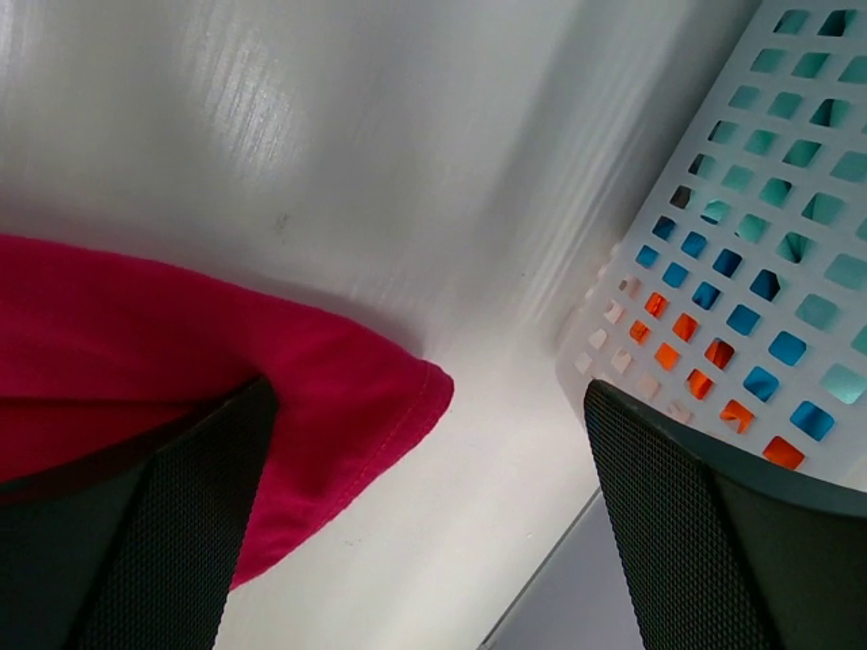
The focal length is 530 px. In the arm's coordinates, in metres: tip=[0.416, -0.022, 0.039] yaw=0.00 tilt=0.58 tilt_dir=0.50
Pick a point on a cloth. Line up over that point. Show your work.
Cloth: at (115, 341)
Spot straight below the gripper: (409, 368)
Offset right in the image ~ -0.068 m
Offset up in the image ~ 0.032 m
Image right, in the arm's axes = (cos(yaw), sin(yaw)) = (cos(0.00), sin(0.00)) = (1.000, 0.000)
Image up, in the arm's axes = (-sin(yaw), cos(yaw)) = (0.000, 1.000)
Move = offset right * image right + offset up * image up = -0.068 * (1.000, 0.000) + 0.032 * (0.000, 1.000) = (-0.068, 0.032) m
Target = tip + move = (0.416, -0.022) + (-0.068, 0.032) = (0.348, 0.010) m
Length of the move = sqrt((-0.068)**2 + 0.032**2) = 0.075 m
Lined up already (within 0.02 m)? 0.075 >= 0.02, so no
